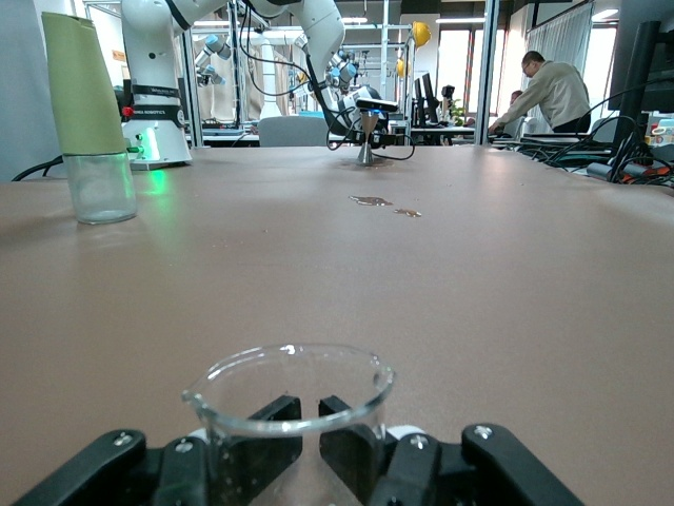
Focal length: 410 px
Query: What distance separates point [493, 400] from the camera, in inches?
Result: Roughly 7.6 in.
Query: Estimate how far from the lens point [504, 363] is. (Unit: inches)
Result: That's 8.7 in.
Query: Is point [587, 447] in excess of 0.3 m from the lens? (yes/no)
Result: no
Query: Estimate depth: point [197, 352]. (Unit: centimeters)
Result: About 23.3 cm.
